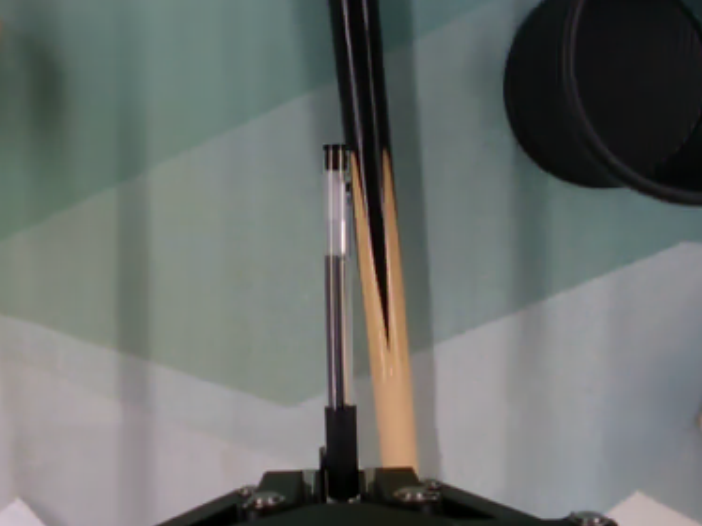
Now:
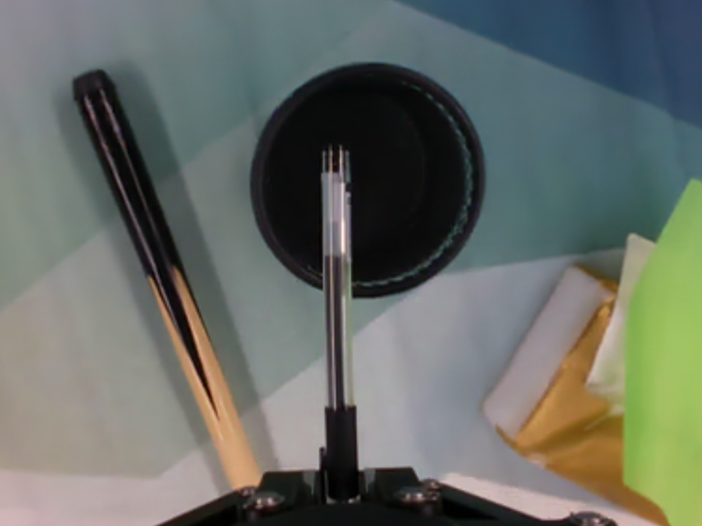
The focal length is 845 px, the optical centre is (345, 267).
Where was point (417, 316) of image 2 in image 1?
[647, 286]
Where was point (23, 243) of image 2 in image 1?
[214, 85]
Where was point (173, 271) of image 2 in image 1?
[382, 155]
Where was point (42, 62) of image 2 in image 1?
out of view
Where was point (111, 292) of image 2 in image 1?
[298, 168]
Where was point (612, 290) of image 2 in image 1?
out of view
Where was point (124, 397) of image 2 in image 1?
[279, 298]
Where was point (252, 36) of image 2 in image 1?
out of view
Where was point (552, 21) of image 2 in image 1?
out of view
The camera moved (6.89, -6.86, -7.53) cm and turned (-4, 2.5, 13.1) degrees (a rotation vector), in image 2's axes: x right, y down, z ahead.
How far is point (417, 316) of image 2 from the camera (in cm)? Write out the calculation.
Match in image 1: (647, 286)
Lens distortion: small
Without the rotation = (647, 286) rotated by (4, -2.5, -13.1) degrees = (597, 164)
Parallax in x = 597 - 417 = 180 px
Pixels from centre = 597 - 345 = 252 px
Depth = (focal length × move right - pixels from centre × move ahead) / parallax = (845 × 6.89 - 252 × (-7.53)) / 180 = (5822.05 - (-1897.56)) / 180 = 7719.61 / 180 = 42.9 cm
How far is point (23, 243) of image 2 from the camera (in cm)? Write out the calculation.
Match in image 1: (214, 85)
Lens distortion: small
Without the rotation = (214, 85) rotated by (4, -2.5, -13.1) degrees = (128, 61)
Parallax in y = 61 - 243 = -182 px
Pixels from centre = 61 - 267 = -206 px
Depth = (focal length × move down - pixels from centre × move ahead) / parallax = (845 × (-6.86) - (-206) × (-7.53)) / (-182) = (-5796.7 - 1551.18) / (-182) = -7347.88 / (-182) = 40.4 cm
